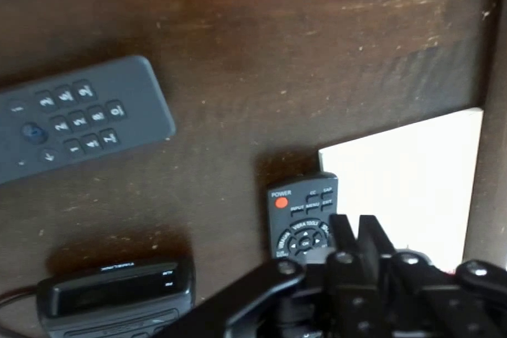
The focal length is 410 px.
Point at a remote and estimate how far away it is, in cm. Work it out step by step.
Location: (80, 114)
Edge pixels: (26, 84), (49, 169)
Size in pixels = √((49 - 26)² + (169 - 84)²) = 88 px
Actual size ≈ 4.5 cm
Depth = focal length · actual size / size in pixels = 410 · 4.5 / 88 = 21.0 cm
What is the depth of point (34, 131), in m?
0.202
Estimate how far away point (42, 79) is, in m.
0.192
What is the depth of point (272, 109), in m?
0.255
